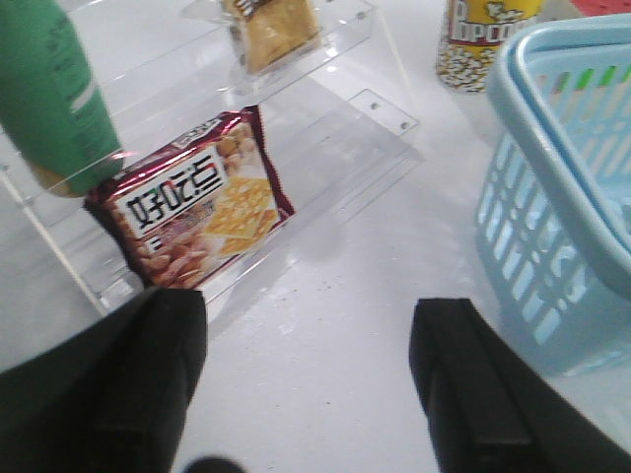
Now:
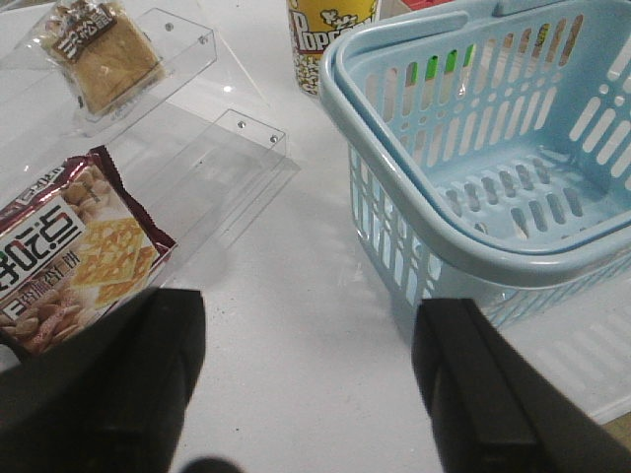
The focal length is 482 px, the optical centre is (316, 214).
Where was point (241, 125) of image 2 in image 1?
[373, 107]
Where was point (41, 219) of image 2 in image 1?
[194, 165]
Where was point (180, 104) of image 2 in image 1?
[319, 78]
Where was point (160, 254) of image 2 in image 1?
[280, 219]
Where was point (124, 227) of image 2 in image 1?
[258, 186]
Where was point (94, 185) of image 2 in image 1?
[242, 142]
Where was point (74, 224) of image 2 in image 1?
[219, 175]
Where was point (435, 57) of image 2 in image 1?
[613, 67]
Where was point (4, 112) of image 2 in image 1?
[155, 60]
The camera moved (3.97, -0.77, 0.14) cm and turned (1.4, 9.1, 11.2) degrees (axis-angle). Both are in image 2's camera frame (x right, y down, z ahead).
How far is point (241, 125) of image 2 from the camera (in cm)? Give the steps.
In image 1: (373, 107)
Lens distortion: small
With the camera's turn undone = (373, 107) rotated by (-1.4, -9.1, -11.2) degrees = (276, 118)
Parallax in x = 276 - 241 = 35 px
Pixels from centre = 276 - 316 = -40 px
Depth = (focal length * move right - pixels from centre * move ahead) / parallax = (482 * 3.97 - (-40) * 0.14) / 35 = (1913.54 - (-5.6)) / 35 = 1919.14 / 35 = 54.8 cm
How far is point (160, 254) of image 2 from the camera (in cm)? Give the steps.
In image 1: (280, 219)
Lens distortion: small
With the camera's turn undone = (280, 219) rotated by (-1.4, -9.1, -11.2) degrees = (205, 246)
Parallax in x = 205 - 160 = 45 px
Pixels from centre = 205 - 316 = -111 px
Depth = (focal length * move right - pixels from centre * move ahead) / parallax = (482 * 3.97 - (-111) * 0.14) / 45 = (1913.54 - (-15.54)) / 45 = 1929.08 / 45 = 42.9 cm
